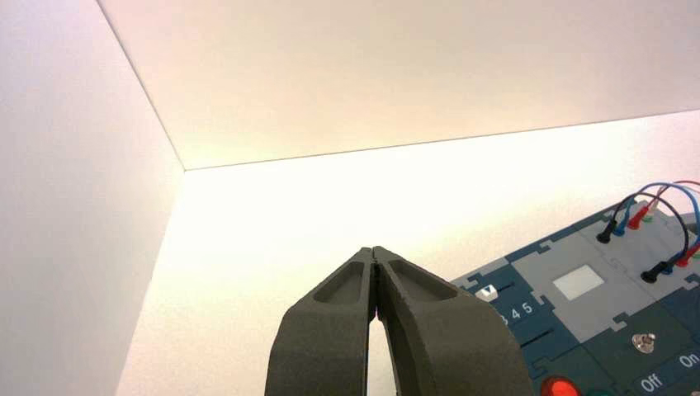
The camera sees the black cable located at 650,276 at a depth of 37 centimetres.
